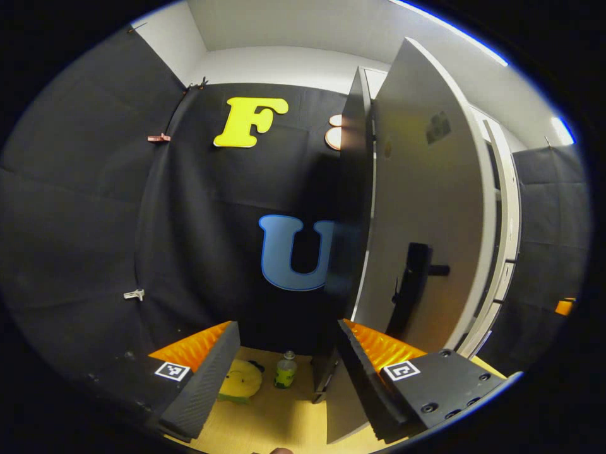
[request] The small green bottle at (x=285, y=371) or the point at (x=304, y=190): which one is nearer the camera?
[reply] Closer: the small green bottle at (x=285, y=371)
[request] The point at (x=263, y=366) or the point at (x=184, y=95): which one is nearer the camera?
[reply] Closer: the point at (x=263, y=366)
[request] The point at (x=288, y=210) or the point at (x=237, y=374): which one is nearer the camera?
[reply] Closer: the point at (x=237, y=374)
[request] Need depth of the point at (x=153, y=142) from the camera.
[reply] About 583 mm from the camera.
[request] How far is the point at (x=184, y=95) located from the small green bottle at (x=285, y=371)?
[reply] 1399 mm
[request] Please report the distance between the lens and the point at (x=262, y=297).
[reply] Estimated at 695 mm.
